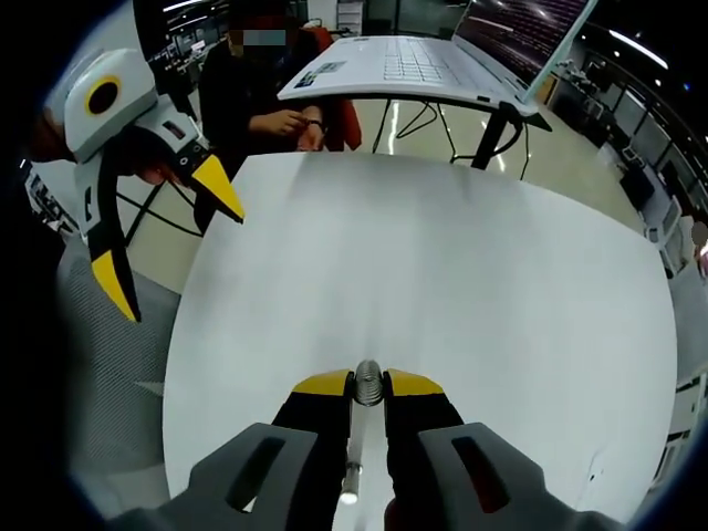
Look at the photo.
(1) Relative to the camera, is the surface at (433, 123) nearer than the spring located at (368, 378)? Return a boolean.
Solution: False
(2) Could you estimate how far the surface at (480, 93) is from the camera? Answer in a sentence.
Solution: I'd say 15.3cm.
(3) What's the camera's distance to the surface at (517, 238)? Tell me briefly.
Solution: Roughly 25.9cm from the viewpoint.
(4) Can you see whether the surface at (205, 396) or the surface at (531, 193) is farther from the camera? Answer in a sentence.
Solution: The surface at (531, 193) lies farther out.
(5) what is distance between the spring located at (368, 378) and the surface at (257, 212)
Answer in a sentence.
Solution: The distance is about 24.8cm.
